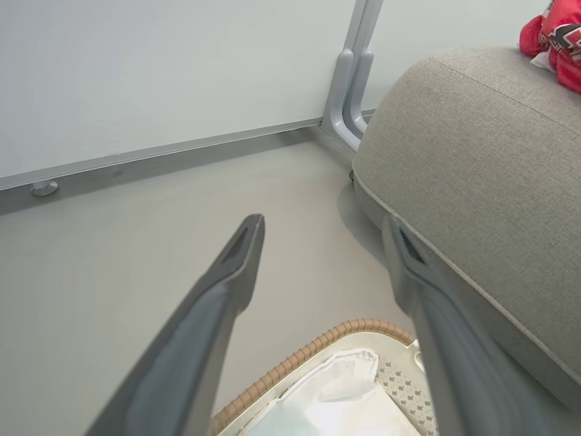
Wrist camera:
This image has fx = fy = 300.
3D dist the point at <50, 272> to the grey seat at <532, 212>: 0.60 m.
nearest pick (the grey seat at <532, 212>, the point at <50, 272>): The grey seat at <532, 212>.
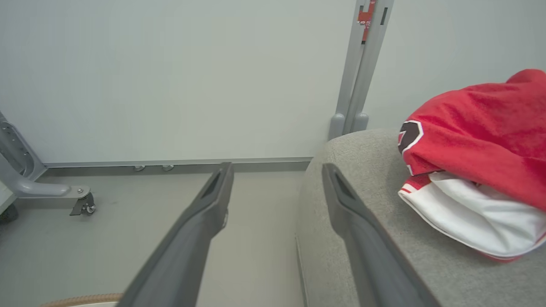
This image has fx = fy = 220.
3D dist the red sticker at <366, 17> to the point at <96, 42>: 0.61 m.
nearest pick (the red sticker at <366, 17>, the point at <395, 232>): The point at <395, 232>.
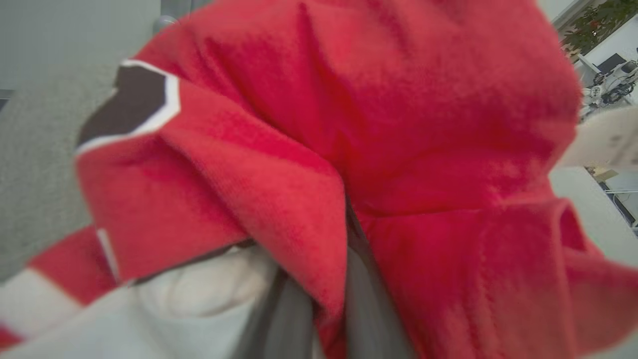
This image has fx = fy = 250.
3D dist the point at <104, 24> to the point at <65, 37>: 0.06 m.
nearest pick (the point at <70, 22>, the point at <96, 55>): The point at <70, 22>.
